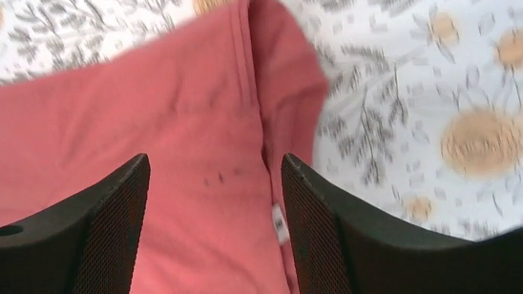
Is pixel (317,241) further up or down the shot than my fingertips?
down
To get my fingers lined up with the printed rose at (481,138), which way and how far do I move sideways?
152 mm right
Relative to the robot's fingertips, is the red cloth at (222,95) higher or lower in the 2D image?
higher
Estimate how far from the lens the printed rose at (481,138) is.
213 mm
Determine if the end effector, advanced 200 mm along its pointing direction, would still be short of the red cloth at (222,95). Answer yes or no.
no
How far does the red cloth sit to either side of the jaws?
4 mm right
